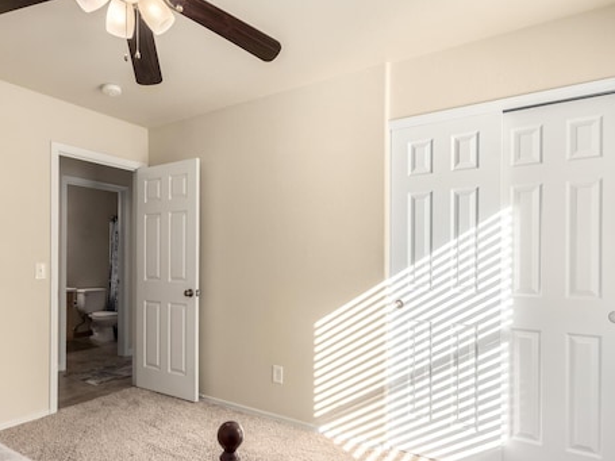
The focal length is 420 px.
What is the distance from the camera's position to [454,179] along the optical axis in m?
2.54

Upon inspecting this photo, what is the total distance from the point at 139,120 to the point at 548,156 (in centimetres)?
311

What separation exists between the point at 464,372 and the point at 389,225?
3.16 ft

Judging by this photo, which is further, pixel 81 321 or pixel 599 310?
pixel 81 321

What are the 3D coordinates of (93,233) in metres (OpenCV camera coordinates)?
(-3.28, 0.04, 6.16)

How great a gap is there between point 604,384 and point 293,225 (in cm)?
194

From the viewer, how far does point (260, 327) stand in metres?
3.12

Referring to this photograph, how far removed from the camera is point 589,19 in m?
2.28

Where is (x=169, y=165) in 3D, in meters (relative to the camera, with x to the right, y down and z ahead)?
(-1.18, -0.55, 3.51)

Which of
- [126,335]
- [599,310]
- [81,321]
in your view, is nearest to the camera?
[599,310]

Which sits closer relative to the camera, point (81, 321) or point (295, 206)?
point (295, 206)

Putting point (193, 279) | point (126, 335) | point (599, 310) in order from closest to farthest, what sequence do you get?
point (599, 310) < point (193, 279) < point (126, 335)

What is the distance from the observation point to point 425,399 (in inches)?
100

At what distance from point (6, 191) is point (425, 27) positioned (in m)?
2.83

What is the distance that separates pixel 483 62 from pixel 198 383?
2.99 m

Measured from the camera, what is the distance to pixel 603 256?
7.29 ft

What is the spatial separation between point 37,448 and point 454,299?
2670mm

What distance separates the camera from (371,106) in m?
2.79

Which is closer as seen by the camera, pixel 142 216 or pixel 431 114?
pixel 431 114

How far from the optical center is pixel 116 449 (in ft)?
7.84

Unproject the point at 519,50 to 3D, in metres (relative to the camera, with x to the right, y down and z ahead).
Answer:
(1.13, -0.96, 2.43)

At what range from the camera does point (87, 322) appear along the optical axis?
5848mm

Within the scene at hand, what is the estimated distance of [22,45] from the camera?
91.1 inches
